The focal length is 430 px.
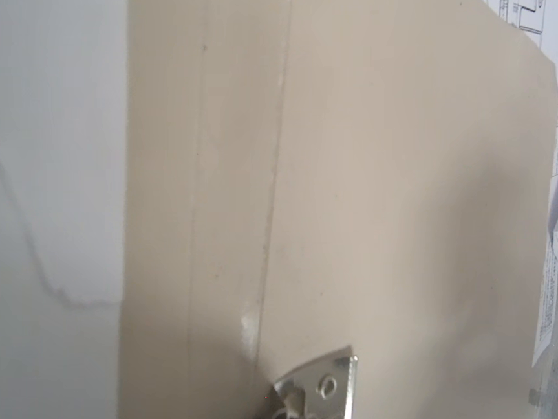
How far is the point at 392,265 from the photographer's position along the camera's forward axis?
12.9cm

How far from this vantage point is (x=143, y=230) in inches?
2.77

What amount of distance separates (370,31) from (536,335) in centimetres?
27.7

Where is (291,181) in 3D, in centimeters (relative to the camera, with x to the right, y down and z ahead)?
(0.2, -0.6, 9.3)

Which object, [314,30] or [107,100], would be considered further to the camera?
[314,30]

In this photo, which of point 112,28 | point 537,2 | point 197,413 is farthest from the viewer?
point 537,2

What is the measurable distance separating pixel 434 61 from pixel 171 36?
95mm

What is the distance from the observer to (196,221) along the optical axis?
78mm

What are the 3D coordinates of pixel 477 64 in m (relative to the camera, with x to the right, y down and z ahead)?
(0.074, -0.051, 0.161)

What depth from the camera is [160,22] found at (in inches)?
2.60

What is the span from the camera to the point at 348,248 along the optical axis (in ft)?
0.37

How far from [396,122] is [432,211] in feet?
0.12

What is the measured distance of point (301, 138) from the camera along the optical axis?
0.09 m

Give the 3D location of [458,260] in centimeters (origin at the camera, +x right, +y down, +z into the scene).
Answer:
(6.7, 1.8, 16.5)

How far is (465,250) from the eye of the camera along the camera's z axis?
6.66 inches

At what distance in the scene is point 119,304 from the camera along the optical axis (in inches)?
2.73

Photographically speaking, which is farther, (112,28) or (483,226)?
(483,226)

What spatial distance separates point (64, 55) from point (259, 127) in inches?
1.46

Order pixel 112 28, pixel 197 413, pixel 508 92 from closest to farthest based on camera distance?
pixel 112 28 → pixel 197 413 → pixel 508 92

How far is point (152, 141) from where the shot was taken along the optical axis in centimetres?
6.9

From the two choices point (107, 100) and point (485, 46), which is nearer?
point (107, 100)

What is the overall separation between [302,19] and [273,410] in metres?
0.08

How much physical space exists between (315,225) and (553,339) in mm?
347
